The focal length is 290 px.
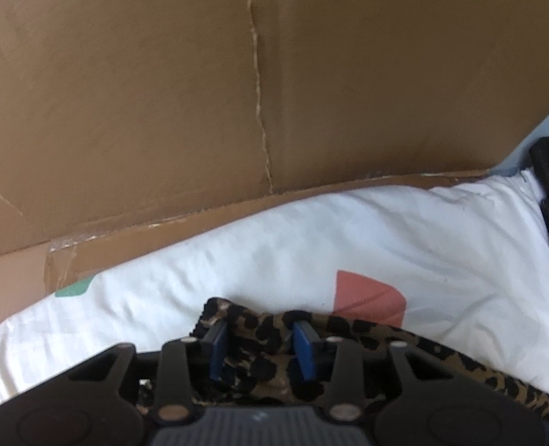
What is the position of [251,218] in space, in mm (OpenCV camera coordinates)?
(-16, -3, 201)

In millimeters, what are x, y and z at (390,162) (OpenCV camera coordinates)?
(85, -46, 198)

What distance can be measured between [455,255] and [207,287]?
0.169 m

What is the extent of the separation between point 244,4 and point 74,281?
0.799 ft

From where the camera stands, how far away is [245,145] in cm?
16.7

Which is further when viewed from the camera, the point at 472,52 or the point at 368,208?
the point at 368,208

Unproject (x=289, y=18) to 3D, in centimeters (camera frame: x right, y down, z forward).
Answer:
(0.7, -8.3, 9.6)

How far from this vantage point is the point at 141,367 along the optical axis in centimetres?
7.4

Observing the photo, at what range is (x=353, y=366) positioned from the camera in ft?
0.245

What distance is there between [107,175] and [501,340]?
29.0 centimetres

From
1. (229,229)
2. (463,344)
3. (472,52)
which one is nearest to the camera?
(472,52)

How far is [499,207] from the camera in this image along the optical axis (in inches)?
7.06

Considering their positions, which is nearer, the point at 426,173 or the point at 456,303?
the point at 456,303

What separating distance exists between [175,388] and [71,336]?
0.585 ft

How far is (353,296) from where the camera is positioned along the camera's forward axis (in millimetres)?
166

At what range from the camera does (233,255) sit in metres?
0.190

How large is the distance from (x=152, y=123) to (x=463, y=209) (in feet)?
0.679

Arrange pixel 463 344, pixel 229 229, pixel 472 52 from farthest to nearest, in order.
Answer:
pixel 229 229 → pixel 463 344 → pixel 472 52

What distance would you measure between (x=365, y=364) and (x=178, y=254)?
0.503 feet

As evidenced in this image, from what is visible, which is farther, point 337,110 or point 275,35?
point 337,110

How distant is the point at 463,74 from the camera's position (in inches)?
4.55

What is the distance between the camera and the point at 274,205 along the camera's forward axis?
22.0 cm

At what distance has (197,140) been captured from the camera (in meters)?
0.157
